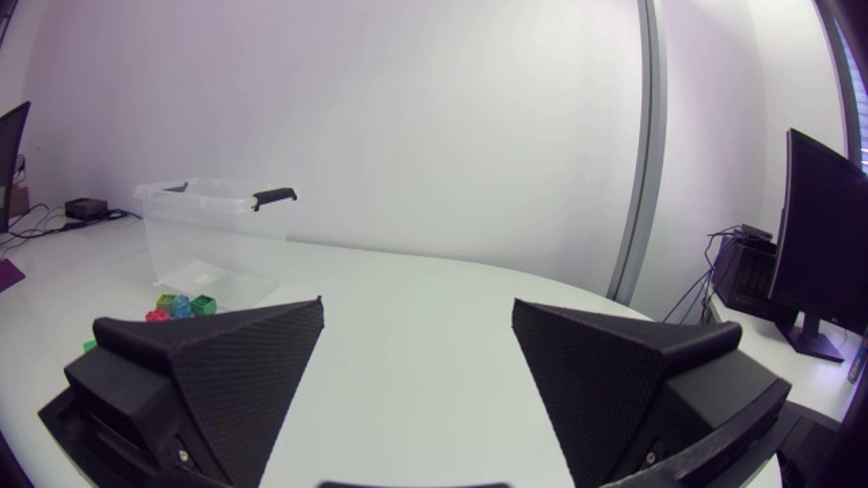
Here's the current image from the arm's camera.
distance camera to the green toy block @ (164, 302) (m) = 0.330
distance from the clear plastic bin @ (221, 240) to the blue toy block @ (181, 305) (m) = 0.119
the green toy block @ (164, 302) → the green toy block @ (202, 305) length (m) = 0.066
